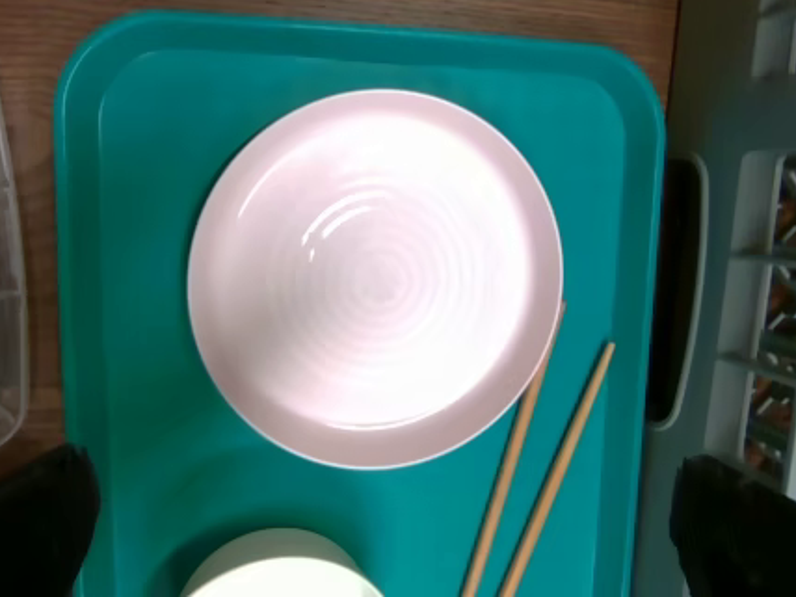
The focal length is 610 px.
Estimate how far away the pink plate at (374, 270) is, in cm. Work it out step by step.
Actual span ≈ 18.6 cm
Edges: (240, 413), (509, 143)
Apparent span = √((509 - 240)² + (413 - 143)²) = 381 px
Depth = focal length · actual span / apparent span = 610 · 18.6 / 381 = 29.8 cm
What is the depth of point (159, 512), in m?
0.302
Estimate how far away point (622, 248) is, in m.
0.340
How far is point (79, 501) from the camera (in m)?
0.091
